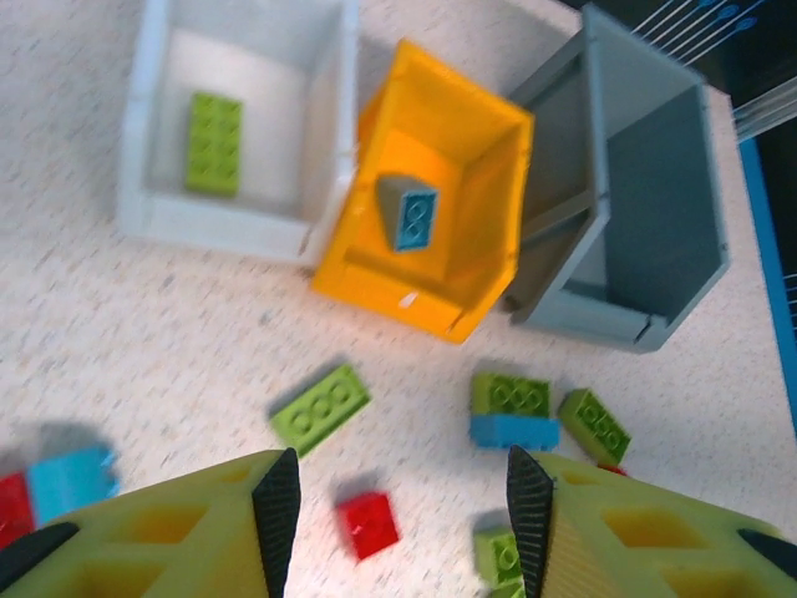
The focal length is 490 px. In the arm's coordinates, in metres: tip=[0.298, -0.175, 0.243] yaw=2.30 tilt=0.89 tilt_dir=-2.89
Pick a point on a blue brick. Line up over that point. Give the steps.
Blue brick: pixel (409, 212)
Where the gripper would land: (215, 451)
Error right in the picture ≈ 0.114 m
Error up in the picture ≈ 0.169 m
Picture right, in the arm's axes = (cos(yaw), sin(yaw)) = (cos(2.30), sin(2.30)) = (-0.666, 0.746)
Picture up, in the arm's axes = (-sin(yaw), cos(yaw)) = (-0.746, -0.666)
Move = error right × picture right + error up × picture up = 0.114 × (-0.666, 0.746) + 0.169 × (-0.746, -0.666) = (-0.202, -0.028) m
Target = tip + move = (0.298, -0.175) + (-0.202, -0.028) = (0.096, -0.203) m
Distance to move = √((-0.202)² + (-0.028)²) = 0.204 m
Lined up to begin with (within 0.02 m)? 0.204 ≥ 0.02, so no
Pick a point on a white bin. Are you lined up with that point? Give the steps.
White bin: pixel (140, 150)
Where the gripper would land: (215, 451)
Error right in the picture ≈ -0.063 m
Error up in the picture ≈ 0.150 m
Picture right, in the arm's axes = (cos(yaw), sin(yaw)) = (cos(2.30), sin(2.30)) = (-0.666, 0.746)
Picture up, in the arm's axes = (-sin(yaw), cos(yaw)) = (-0.746, -0.666)
Move = error right × picture right + error up × picture up = -0.063 × (-0.666, 0.746) + 0.150 × (-0.746, -0.666) = (-0.070, -0.147) m
Target = tip + move = (0.298, -0.175) + (-0.070, -0.147) = (0.228, -0.322) m
Distance to move = √((-0.070)² + (-0.147)²) = 0.163 m
Lined up (within 0.02 m)? 0.163 ≥ 0.02, so no
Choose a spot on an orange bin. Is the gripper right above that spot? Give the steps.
Orange bin: pixel (386, 279)
Where the gripper would land: (215, 451)
Error right in the picture ≈ 0.089 m
Error up in the picture ≈ 0.109 m
Picture right, in the arm's axes = (cos(yaw), sin(yaw)) = (cos(2.30), sin(2.30)) = (-0.666, 0.746)
Picture up, in the arm's axes = (-sin(yaw), cos(yaw)) = (-0.746, -0.666)
Move = error right × picture right + error up × picture up = 0.089 × (-0.666, 0.746) + 0.109 × (-0.746, -0.666) = (-0.141, -0.006) m
Target = tip + move = (0.298, -0.175) + (-0.141, -0.006) = (0.157, -0.181) m
Distance to move = √((-0.141)² + (-0.006)²) = 0.141 m
Lined up (within 0.02 m)? 0.141 ≥ 0.02, so no
